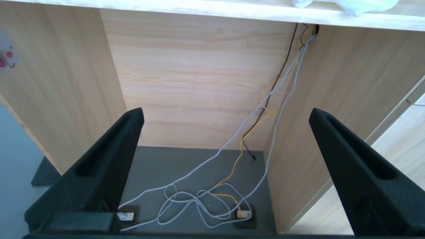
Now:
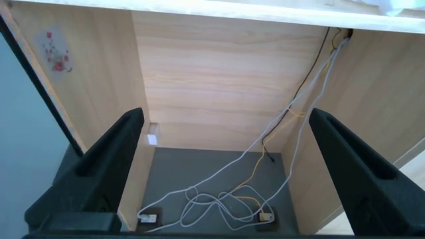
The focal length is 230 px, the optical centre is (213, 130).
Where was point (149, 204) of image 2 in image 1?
[125, 202]
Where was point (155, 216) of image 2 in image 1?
[132, 214]
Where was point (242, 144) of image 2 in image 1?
[223, 142]
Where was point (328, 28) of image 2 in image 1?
[296, 25]
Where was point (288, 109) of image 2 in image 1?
[264, 106]
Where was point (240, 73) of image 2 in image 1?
[213, 71]
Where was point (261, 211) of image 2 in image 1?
[239, 208]
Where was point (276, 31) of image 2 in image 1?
[245, 28]
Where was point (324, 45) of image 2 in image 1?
[293, 41]
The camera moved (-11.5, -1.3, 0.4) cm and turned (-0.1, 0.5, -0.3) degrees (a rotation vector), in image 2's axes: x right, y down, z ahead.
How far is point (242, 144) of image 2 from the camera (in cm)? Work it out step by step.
Same point in image 1: (223, 142)
Lens distortion: small
Corrected for the turn = (223, 142) rotated by (0.1, -0.5, 0.3) degrees = (221, 142)
Shift in x = 221 - 242 = -21 px
Pixels from centre = 221 - 213 = 8 px
Depth = (focal length * move right - pixels from centre * move ahead) / shift = (230 * (-11.5) - 8 * 0.4) / (-21) = (-2645 - 3.2) / (-21) = -2648.2 / (-21) = 126.1 cm
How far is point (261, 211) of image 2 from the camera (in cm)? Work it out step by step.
Same point in image 1: (239, 208)
Lens distortion: small
Corrected for the turn = (239, 208) rotated by (0.1, -0.5, 0.3) degrees = (237, 208)
Shift in x = 237 - 261 = -24 px
Pixels from centre = 237 - 213 = 24 px
Depth = (focal length * move right - pixels from centre * move ahead) / shift = (230 * (-11.5) - 24 * 0.4) / (-24) = (-2645 - 9.6) / (-24) = -2654.6 / (-24) = 110.6 cm
